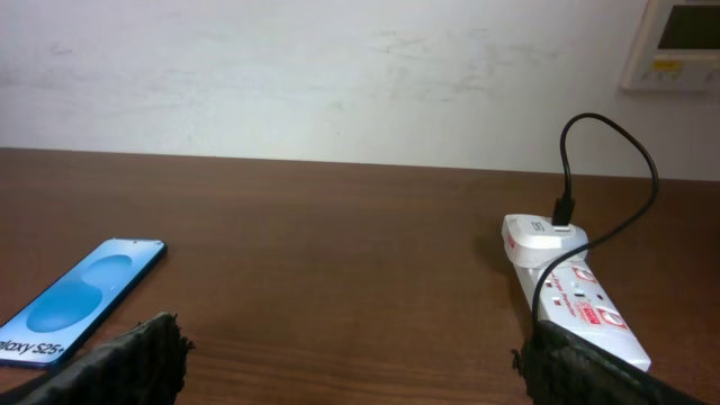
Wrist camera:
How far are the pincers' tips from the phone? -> roughly 332 millimetres
